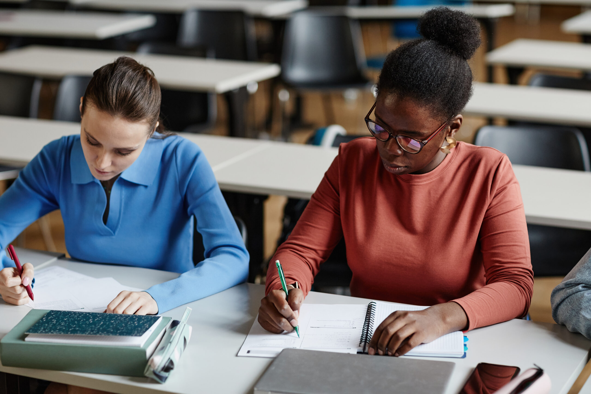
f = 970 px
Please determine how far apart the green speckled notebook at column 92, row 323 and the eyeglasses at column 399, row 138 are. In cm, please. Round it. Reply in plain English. The segment joining the green speckled notebook at column 92, row 323 and the eyeglasses at column 399, row 138 has a length of 66 centimeters.
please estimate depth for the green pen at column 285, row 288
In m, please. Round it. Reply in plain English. The green pen at column 285, row 288 lies at roughly 1.81 meters from the camera.
